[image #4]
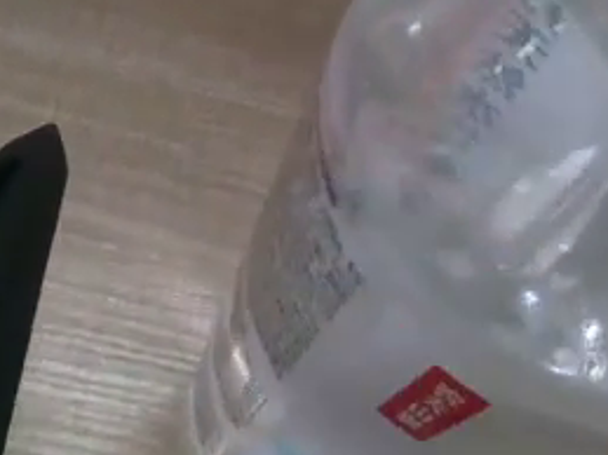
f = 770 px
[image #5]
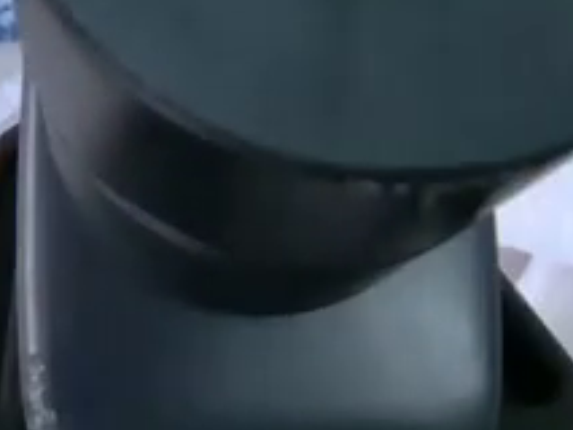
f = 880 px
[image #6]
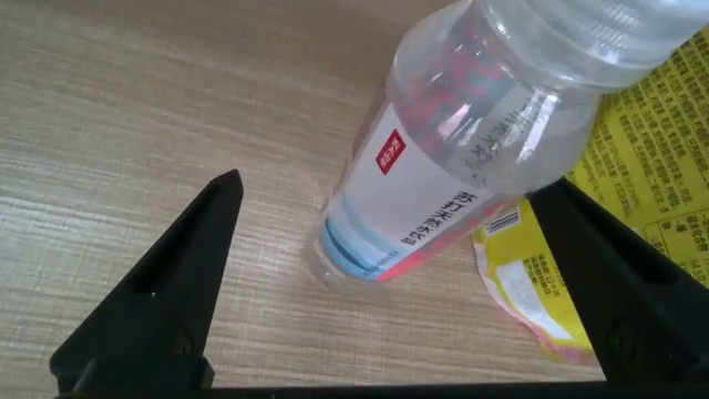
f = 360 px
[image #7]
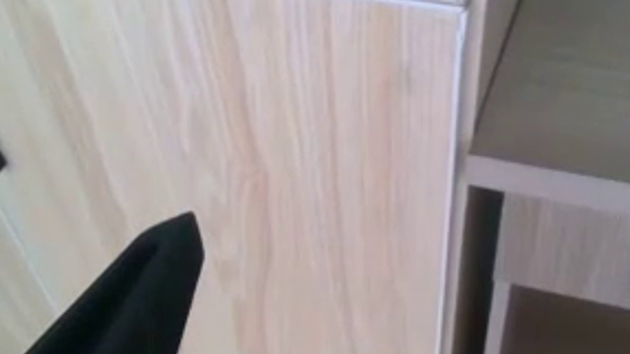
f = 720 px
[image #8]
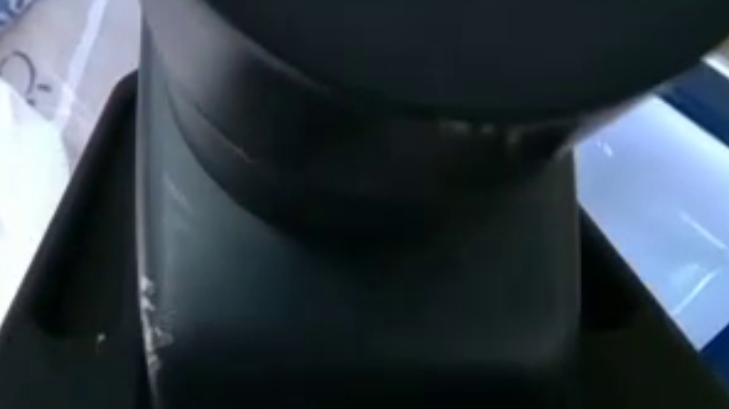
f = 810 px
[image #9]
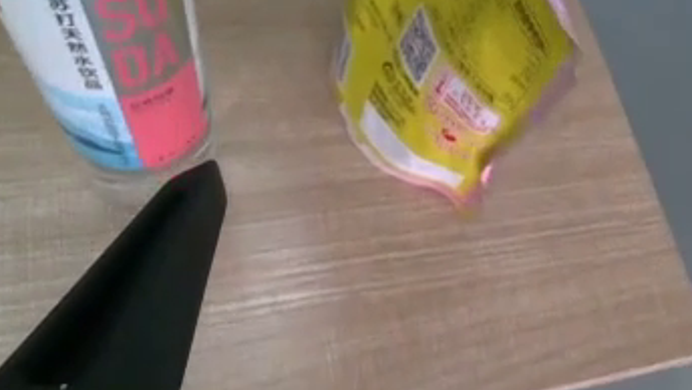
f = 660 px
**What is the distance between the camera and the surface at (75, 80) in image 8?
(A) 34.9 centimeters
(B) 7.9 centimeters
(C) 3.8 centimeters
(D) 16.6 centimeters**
A

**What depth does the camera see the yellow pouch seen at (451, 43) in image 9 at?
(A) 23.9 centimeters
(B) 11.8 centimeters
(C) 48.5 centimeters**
A

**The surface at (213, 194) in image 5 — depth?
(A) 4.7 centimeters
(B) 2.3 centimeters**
A

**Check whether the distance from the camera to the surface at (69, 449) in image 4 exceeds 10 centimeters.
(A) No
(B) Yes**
B

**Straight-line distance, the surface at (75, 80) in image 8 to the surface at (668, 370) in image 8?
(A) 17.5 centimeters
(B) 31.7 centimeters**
B

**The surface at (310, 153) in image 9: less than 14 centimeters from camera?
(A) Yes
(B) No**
B

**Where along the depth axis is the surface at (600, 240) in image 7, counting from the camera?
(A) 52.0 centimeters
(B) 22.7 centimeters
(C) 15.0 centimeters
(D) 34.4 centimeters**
A

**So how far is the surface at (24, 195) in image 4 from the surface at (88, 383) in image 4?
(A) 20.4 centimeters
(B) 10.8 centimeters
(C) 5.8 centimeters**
B

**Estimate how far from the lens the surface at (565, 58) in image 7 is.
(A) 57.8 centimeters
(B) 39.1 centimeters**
A

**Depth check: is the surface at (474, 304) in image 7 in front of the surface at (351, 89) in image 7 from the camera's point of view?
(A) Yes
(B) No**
B

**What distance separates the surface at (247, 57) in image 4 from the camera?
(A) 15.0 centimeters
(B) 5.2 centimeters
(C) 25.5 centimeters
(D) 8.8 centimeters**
C

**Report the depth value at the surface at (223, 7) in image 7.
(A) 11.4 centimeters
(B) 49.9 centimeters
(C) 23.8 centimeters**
B

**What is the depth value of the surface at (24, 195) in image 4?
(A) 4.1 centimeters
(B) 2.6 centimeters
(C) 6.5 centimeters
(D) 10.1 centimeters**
D

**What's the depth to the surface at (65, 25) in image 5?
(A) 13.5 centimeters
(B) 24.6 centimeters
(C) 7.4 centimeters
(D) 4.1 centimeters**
D

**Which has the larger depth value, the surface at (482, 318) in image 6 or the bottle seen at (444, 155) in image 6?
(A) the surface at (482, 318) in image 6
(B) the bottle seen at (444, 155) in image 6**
A

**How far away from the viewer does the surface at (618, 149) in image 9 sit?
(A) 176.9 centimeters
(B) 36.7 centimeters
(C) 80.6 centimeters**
B

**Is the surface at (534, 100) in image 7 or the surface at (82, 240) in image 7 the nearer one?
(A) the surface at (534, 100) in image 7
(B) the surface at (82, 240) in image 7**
A

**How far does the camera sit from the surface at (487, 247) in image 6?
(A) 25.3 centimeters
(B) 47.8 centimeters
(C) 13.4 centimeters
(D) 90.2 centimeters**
A

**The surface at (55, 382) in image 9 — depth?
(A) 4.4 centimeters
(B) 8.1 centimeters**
B

